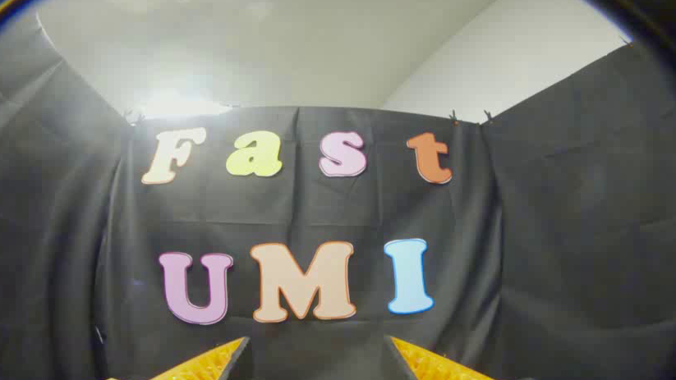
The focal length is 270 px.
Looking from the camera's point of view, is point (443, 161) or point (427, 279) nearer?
point (427, 279)

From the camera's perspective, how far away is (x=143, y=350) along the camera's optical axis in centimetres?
66.2

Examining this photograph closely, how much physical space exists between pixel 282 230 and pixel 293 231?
0.04 m

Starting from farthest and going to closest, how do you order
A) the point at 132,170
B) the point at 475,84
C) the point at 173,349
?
the point at 475,84, the point at 132,170, the point at 173,349

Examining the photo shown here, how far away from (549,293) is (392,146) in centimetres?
93.8

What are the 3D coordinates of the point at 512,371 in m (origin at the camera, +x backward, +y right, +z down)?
(-0.613, 0.684, 0.718)

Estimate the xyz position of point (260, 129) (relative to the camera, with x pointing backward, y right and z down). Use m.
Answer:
(-1.175, -0.344, -0.329)

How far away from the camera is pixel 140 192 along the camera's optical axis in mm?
996

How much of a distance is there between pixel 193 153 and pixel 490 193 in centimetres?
134.0

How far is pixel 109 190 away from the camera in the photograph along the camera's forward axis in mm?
922

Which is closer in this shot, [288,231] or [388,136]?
[288,231]

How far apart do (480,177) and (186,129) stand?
1406 millimetres

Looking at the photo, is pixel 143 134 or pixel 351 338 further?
pixel 143 134

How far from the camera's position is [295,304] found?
33.48 inches

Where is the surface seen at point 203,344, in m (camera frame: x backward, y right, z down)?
(-0.742, -0.500, 0.630)

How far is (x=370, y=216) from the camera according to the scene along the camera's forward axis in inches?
40.20

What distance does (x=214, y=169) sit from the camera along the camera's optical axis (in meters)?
1.07

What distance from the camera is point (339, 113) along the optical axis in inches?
49.07

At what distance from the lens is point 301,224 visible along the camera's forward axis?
0.99 metres

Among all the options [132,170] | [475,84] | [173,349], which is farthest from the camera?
[475,84]

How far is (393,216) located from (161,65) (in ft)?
4.81

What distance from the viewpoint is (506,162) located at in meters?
1.06

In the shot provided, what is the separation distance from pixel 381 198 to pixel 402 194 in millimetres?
92
